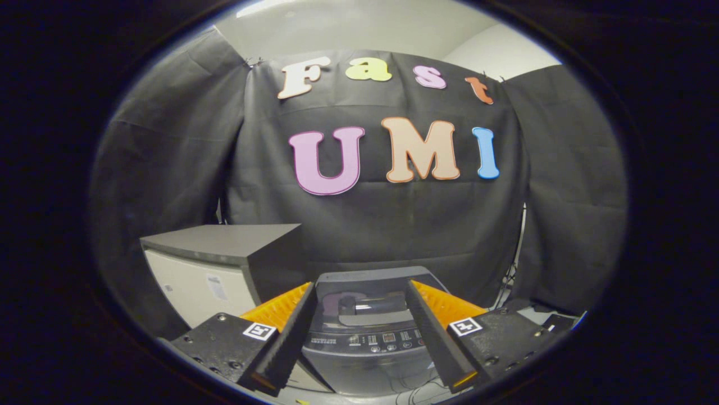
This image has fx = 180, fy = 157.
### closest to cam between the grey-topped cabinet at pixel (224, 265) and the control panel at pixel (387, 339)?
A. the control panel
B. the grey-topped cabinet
B. the grey-topped cabinet

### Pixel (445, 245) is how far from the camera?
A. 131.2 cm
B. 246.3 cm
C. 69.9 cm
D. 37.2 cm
C. 69.9 cm

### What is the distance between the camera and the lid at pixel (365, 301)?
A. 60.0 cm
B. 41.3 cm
B. 41.3 cm

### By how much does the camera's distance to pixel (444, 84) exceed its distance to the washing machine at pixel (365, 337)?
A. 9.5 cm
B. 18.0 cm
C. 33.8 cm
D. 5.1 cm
C. 33.8 cm

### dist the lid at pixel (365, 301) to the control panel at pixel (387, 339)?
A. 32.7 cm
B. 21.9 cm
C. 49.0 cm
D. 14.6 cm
D. 14.6 cm

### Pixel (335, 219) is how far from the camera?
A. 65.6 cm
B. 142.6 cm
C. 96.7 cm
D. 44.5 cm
A. 65.6 cm

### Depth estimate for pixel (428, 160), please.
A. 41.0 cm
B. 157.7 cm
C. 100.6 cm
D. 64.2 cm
D. 64.2 cm

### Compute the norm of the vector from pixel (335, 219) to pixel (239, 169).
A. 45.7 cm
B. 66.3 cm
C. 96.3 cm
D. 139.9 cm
A. 45.7 cm

